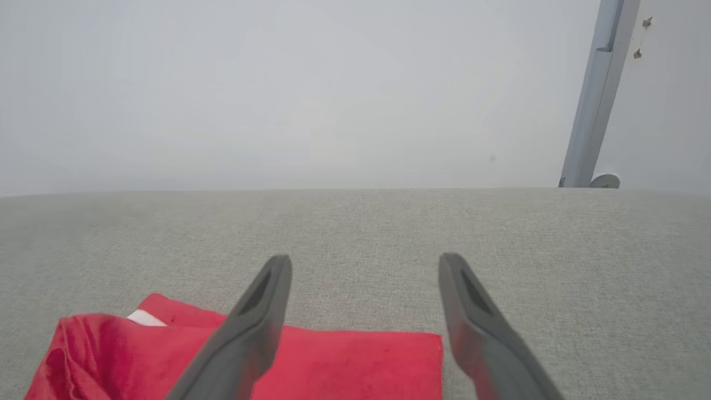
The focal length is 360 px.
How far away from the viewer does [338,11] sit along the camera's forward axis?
47.4 centimetres

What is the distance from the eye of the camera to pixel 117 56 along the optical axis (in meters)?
0.542

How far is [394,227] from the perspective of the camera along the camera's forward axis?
340 mm

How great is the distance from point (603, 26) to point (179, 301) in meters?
0.576

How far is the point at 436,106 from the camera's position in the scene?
531 millimetres

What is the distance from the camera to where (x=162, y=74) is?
1.805 ft

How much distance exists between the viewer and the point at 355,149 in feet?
1.919

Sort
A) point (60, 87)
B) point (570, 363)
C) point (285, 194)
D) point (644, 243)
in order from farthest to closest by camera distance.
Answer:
point (60, 87), point (285, 194), point (644, 243), point (570, 363)

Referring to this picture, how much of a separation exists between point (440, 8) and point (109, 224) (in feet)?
1.562

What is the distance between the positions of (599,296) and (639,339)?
37 mm

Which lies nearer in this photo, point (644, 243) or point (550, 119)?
point (644, 243)

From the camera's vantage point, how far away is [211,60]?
530 millimetres

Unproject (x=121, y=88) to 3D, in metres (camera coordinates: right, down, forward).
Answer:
(-0.372, -0.177, 0.570)

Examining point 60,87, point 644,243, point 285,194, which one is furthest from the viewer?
point 60,87

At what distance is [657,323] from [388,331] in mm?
175

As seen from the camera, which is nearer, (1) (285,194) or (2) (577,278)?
(2) (577,278)

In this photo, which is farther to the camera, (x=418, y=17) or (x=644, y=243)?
(x=418, y=17)

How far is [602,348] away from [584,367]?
21mm

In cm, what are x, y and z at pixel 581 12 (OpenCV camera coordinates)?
(28.2, -23.4, 44.2)

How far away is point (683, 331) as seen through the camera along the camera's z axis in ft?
0.728

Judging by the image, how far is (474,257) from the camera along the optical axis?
294mm

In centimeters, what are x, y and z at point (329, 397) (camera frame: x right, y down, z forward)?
(-1.4, 10.8, 19.8)

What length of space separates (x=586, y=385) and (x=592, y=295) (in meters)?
0.075
